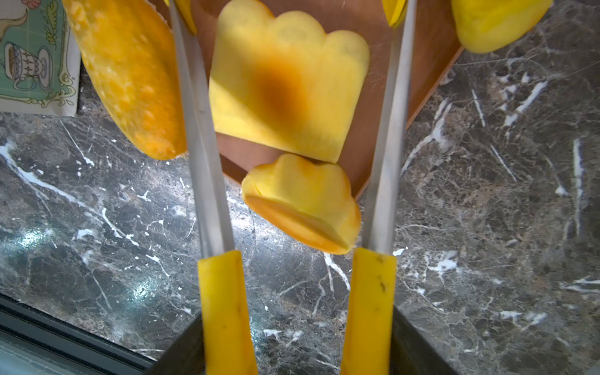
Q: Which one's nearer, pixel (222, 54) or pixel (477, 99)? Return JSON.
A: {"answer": "pixel (222, 54)"}
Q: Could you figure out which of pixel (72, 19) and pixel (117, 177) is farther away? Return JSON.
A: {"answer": "pixel (117, 177)"}
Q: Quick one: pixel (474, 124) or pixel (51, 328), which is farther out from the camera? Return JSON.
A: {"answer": "pixel (51, 328)"}
